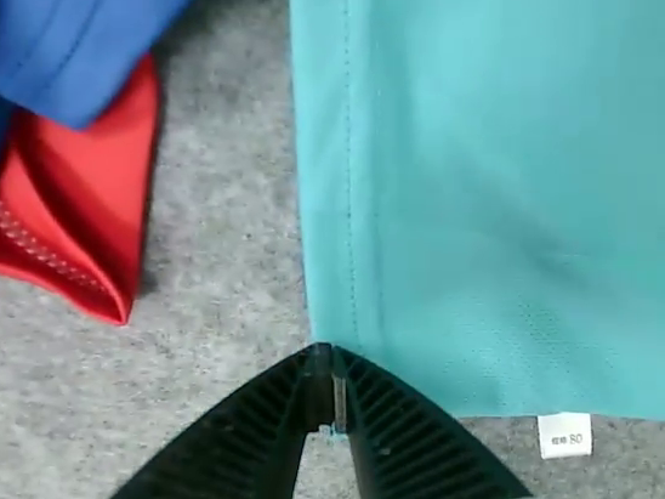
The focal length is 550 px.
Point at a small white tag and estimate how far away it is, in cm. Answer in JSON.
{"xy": [566, 438], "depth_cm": 17.2}
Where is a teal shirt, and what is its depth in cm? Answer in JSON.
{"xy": [523, 197], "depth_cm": 13.5}
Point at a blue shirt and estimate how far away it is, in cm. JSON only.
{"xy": [75, 28], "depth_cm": 10.4}
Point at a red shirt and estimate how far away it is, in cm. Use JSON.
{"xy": [62, 221], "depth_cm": 13.1}
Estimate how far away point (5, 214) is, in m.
0.131
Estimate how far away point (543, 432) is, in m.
0.171
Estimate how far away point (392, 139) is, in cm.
12.9
